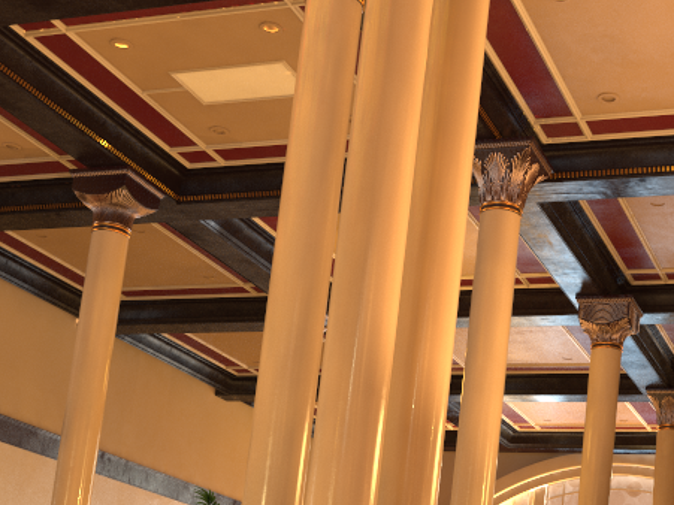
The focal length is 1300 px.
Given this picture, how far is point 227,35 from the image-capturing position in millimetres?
10872

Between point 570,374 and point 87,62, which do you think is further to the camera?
point 570,374

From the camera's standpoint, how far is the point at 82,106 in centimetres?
1222

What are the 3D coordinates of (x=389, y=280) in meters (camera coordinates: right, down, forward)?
(0.27, 0.14, 6.59)

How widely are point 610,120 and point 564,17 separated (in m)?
1.68

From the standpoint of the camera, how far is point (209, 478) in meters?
21.5

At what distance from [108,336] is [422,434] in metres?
6.13

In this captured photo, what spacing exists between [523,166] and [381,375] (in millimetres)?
5140

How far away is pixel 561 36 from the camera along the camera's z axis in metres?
10.2

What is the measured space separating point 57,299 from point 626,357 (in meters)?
7.55

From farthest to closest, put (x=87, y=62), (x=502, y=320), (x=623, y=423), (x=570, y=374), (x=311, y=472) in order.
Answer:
(x=623, y=423)
(x=570, y=374)
(x=87, y=62)
(x=502, y=320)
(x=311, y=472)

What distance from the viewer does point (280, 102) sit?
11868 millimetres

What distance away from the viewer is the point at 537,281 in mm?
15463

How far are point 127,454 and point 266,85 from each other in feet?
30.5

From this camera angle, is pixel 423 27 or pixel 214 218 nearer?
pixel 423 27

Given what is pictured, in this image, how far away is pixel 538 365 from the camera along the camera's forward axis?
1886cm

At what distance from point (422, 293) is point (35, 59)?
548cm

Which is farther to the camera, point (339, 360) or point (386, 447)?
point (386, 447)

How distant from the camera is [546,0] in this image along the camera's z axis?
9.77 metres

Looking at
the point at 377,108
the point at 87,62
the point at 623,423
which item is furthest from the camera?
the point at 623,423

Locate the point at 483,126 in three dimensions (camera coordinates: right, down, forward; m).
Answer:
(1.21, -1.02, 11.08)

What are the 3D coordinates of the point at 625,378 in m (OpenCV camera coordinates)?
(4.24, 1.81, 18.79)

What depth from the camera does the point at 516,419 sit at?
73.3 feet
